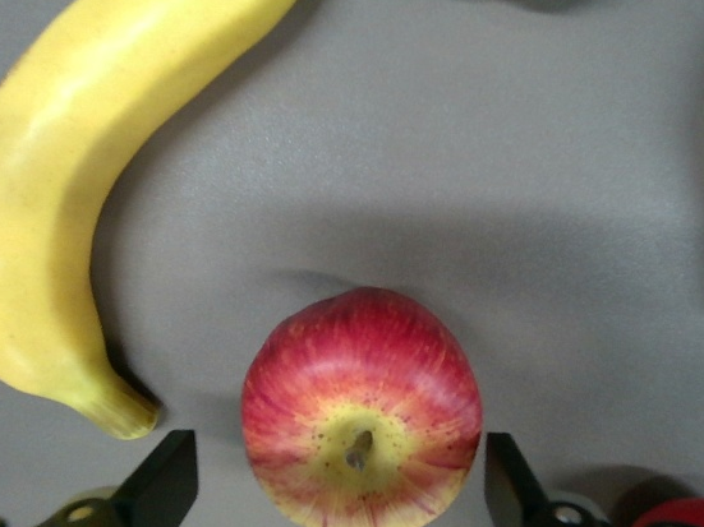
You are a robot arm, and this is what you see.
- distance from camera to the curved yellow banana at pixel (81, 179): 15.9 cm
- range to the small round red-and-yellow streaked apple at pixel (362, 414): 12.8 cm
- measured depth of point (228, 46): 15.7 cm
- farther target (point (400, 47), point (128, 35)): Point (400, 47)
